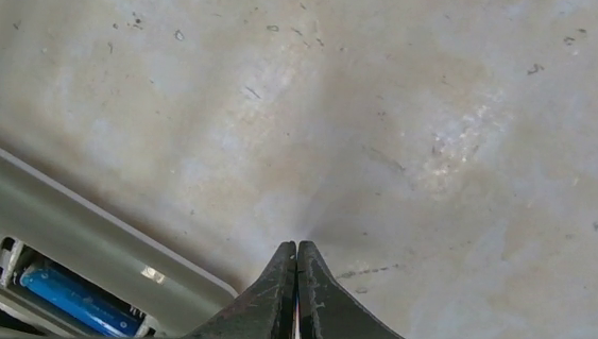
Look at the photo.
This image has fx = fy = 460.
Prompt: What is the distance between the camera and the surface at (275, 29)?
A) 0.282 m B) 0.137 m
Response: B) 0.137 m

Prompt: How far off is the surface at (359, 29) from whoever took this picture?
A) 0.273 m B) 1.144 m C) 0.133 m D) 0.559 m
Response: C) 0.133 m

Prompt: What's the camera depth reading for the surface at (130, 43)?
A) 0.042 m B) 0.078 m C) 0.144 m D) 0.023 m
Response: C) 0.144 m

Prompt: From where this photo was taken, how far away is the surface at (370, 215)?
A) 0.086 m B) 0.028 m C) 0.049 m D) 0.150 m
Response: D) 0.150 m

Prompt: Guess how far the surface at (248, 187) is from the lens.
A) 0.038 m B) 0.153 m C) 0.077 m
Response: B) 0.153 m

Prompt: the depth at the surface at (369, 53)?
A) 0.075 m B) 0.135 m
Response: B) 0.135 m

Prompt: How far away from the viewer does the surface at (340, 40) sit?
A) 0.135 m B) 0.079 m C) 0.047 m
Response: A) 0.135 m

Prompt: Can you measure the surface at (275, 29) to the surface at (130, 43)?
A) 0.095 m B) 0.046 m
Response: B) 0.046 m

